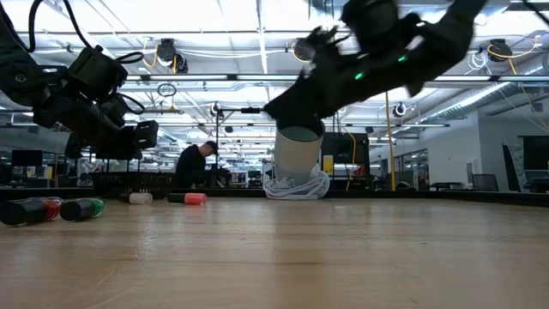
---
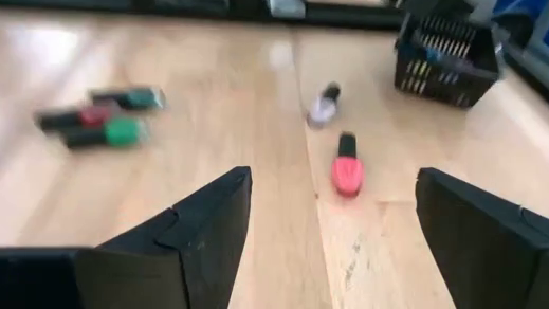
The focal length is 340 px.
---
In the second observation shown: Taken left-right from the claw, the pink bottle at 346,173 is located 0.026 m to the right.
